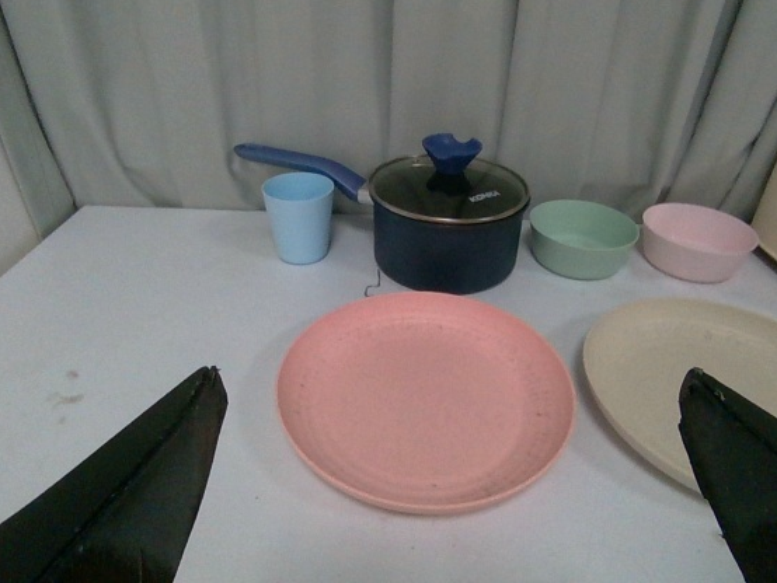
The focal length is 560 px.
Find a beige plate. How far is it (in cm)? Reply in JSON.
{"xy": [640, 351], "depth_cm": 49.8}
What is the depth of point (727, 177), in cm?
66.9
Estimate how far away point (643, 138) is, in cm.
65.2
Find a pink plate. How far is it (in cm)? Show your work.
Location: (425, 401)
Opposite edges: (278, 402), (574, 402)
Apparent size = 574 − 278 = 296 px
Actual size ≈ 22.2 cm
Distance from the camera = focal length × actual size ÷ apparent size = 560 × 22.2 ÷ 296 = 42.0 cm
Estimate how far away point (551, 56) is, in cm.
58.3
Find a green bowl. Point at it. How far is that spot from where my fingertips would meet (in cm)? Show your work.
Where the fingertips would meet: pixel (438, 372), depth ≈ 10.2 cm
Green bowl: pixel (593, 236), depth ≈ 66.6 cm
Forward = object depth − fingertip depth = 66.6 − 10.2 = 56.4 cm
Right of the fingertips ≈ 23.5 cm
Down from the fingertips ≈ -4.4 cm
Straight-line distance = √(forward² + right² + down²) = √(56.4² + 23.5² + (-4.4)²) = 61.3 cm
